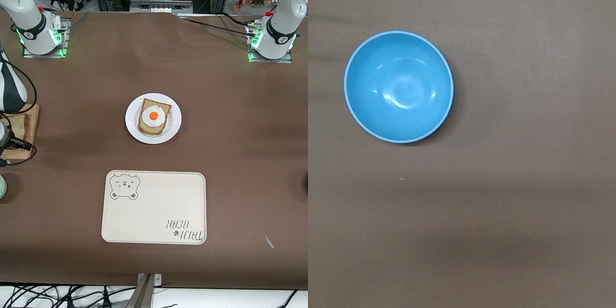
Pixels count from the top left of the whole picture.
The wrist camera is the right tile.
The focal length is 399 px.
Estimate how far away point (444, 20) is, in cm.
51.9
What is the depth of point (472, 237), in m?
0.577
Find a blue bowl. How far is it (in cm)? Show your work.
Position in the image: (399, 86)
Endpoints: (399, 31), (399, 143)
Apparent size = 143 − 31 = 112 px
Physical size ≈ 13.7 cm
Distance from the camera = focal length × physical size / apparent size = 399 × 13.7 / 112 = 48.8 cm
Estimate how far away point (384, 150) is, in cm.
55.3
